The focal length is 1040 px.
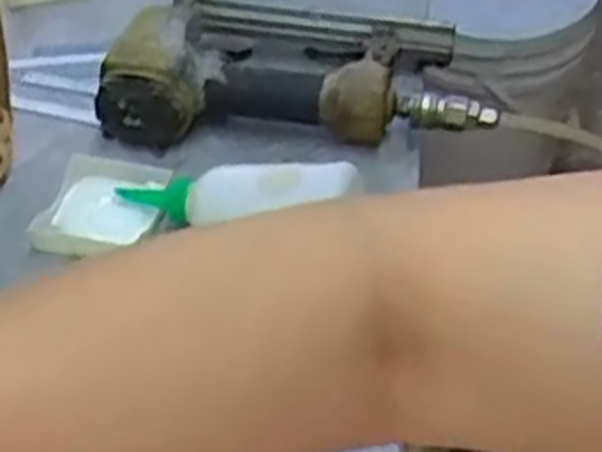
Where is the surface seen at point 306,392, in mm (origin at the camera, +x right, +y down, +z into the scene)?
(2, 50, 311)

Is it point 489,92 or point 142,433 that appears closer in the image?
point 142,433

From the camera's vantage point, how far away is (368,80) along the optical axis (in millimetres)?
688

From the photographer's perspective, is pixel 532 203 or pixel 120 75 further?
pixel 120 75

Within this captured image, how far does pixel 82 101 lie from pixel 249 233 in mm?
480

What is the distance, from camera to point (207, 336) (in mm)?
307

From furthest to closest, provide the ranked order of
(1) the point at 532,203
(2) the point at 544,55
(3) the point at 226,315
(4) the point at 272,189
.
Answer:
1. (2) the point at 544,55
2. (4) the point at 272,189
3. (3) the point at 226,315
4. (1) the point at 532,203

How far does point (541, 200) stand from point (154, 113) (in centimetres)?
44.2

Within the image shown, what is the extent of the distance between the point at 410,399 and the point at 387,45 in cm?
47.8

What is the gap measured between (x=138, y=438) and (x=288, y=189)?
0.983 feet

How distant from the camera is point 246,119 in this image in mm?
708

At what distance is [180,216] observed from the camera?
0.63m

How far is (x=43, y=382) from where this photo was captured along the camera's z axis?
0.31 metres

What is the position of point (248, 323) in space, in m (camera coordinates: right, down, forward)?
(-0.016, 0.029, 0.304)

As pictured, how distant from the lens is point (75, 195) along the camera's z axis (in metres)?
0.66

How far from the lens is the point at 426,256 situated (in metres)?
0.28

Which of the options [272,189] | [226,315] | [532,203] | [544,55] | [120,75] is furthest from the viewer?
[544,55]

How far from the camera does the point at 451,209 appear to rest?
285 millimetres

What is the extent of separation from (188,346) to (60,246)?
34.9 cm

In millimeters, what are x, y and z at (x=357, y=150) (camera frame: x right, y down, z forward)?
(38, -50, 696)

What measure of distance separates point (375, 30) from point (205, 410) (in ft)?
1.59

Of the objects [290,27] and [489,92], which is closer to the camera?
[290,27]

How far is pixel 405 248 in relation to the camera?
0.28m
